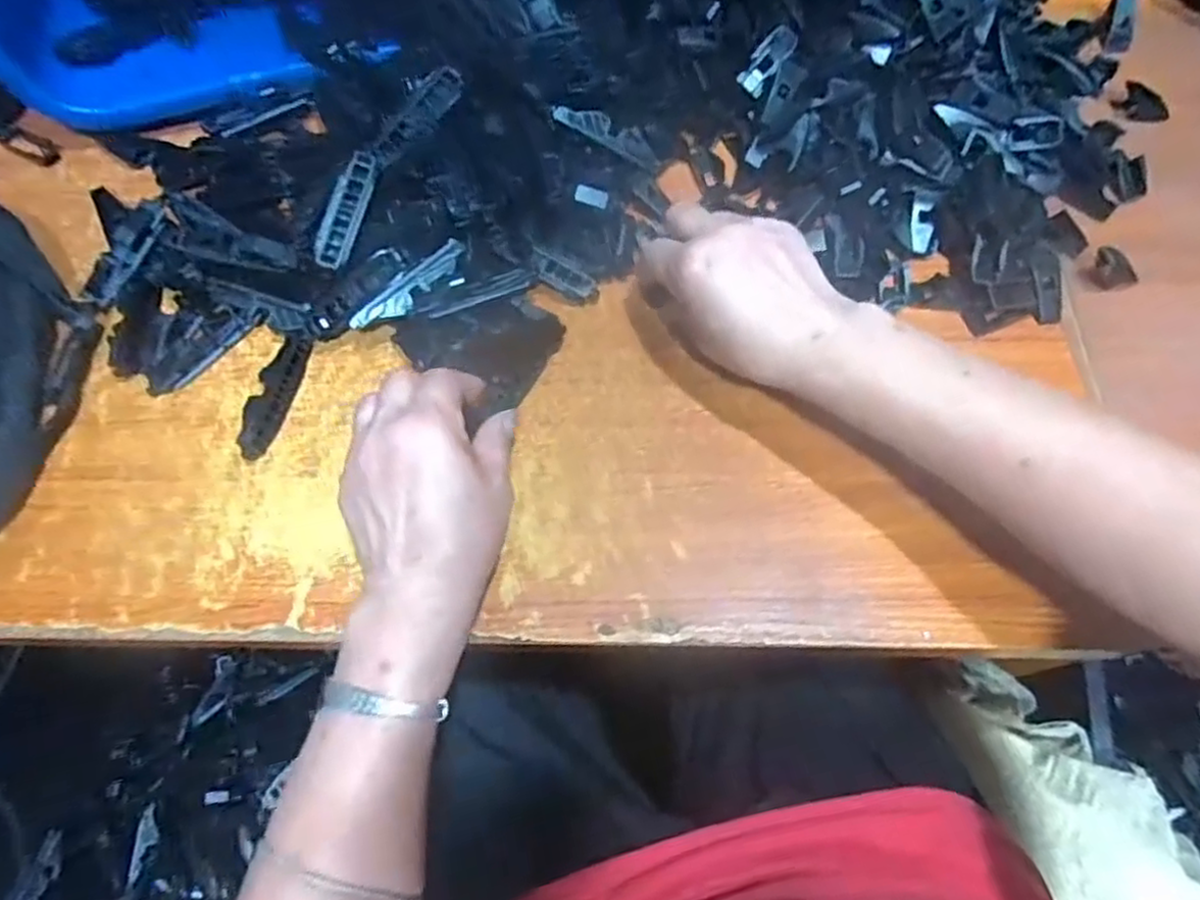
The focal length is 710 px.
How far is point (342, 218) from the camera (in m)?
0.427
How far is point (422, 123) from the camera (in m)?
0.428
